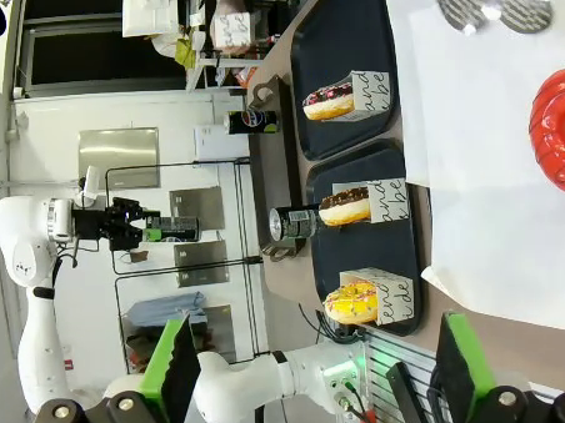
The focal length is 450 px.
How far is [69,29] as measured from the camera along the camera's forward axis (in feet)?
14.034

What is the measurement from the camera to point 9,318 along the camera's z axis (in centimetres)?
356.7

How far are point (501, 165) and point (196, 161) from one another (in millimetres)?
4142

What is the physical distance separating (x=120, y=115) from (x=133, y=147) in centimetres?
35.9

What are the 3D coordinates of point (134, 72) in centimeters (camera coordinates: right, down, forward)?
(-158.5, -145.8, 447.8)

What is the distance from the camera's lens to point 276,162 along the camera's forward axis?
1.045 metres

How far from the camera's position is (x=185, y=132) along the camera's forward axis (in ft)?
14.503

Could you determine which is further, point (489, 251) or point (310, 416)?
point (310, 416)

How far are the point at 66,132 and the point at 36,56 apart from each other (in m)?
1.026

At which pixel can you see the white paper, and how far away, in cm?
[530,241], 36.3 cm

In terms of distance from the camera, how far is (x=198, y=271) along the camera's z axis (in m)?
4.737

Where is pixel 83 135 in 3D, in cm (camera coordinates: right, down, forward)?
(-198.3, -74.1, 415.0)

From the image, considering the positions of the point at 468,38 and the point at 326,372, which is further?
the point at 326,372

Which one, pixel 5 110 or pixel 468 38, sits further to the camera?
pixel 5 110

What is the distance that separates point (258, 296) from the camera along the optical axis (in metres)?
4.902

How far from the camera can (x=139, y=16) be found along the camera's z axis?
2.745 m

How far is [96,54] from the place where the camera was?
4.376m

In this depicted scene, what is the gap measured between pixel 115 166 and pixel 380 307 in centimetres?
411.0
